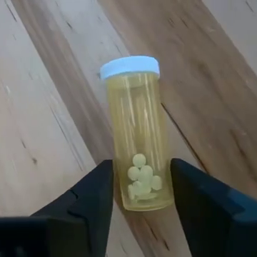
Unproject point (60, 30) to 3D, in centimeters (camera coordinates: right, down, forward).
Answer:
(-3.7, -5.3, 12.4)

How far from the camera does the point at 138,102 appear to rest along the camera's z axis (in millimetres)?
99

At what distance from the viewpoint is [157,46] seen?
0.11 m

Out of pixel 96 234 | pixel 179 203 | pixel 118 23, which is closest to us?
pixel 96 234

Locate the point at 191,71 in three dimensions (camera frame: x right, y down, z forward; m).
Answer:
(0.029, -0.027, 0.109)

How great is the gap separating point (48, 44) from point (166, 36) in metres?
0.06

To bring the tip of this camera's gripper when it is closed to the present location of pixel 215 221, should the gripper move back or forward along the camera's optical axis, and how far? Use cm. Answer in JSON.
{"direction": "back", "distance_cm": 4.3}

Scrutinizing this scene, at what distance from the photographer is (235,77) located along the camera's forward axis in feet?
0.35

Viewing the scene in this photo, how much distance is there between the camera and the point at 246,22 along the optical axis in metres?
0.11

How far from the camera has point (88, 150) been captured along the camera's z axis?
116 millimetres

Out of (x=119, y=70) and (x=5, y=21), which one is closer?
(x=119, y=70)

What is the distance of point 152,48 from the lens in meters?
0.11

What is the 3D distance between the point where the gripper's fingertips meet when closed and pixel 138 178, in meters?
0.01

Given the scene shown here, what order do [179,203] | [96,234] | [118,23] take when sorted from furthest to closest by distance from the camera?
[118,23] > [179,203] > [96,234]

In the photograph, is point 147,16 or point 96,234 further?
point 147,16

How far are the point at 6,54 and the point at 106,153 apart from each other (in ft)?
0.27

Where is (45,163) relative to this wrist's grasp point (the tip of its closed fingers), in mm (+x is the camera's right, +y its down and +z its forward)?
(-52, 0, 11)

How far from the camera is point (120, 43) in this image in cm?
11.7

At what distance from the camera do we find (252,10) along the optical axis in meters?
0.11

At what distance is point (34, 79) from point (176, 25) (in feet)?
0.26

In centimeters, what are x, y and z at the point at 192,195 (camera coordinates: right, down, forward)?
(2.2, 2.4, 8.2)

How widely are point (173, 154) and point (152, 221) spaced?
0.03m

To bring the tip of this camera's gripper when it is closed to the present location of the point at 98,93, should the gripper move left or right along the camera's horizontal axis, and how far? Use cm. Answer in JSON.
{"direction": "left", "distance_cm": 2.4}

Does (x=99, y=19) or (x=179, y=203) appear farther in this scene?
(x=99, y=19)

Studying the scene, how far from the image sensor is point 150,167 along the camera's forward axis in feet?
0.32

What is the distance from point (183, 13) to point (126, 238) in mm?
112
